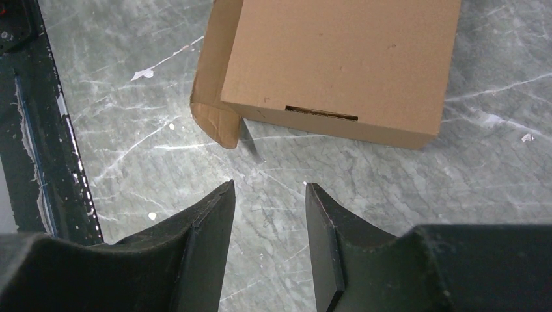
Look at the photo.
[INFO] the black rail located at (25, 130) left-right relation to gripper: left
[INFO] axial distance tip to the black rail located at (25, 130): 18.9 cm
